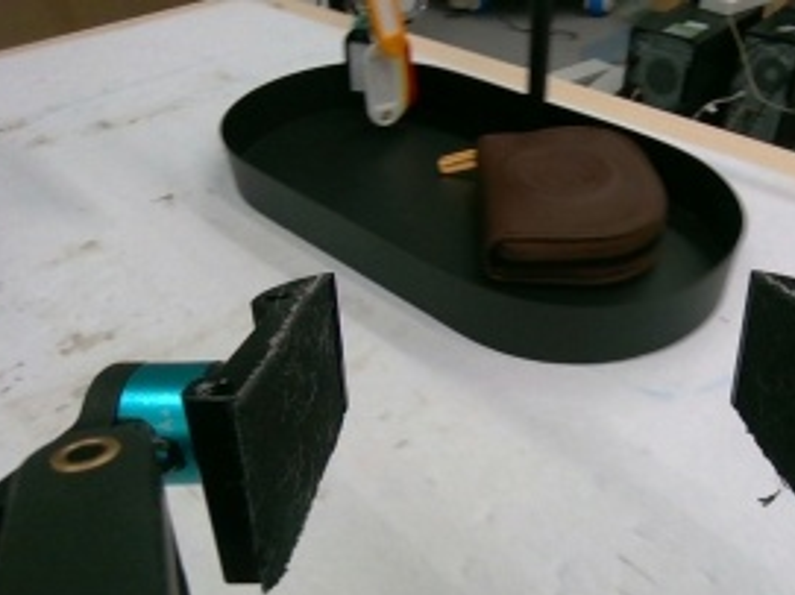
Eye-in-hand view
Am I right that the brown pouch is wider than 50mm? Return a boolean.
true
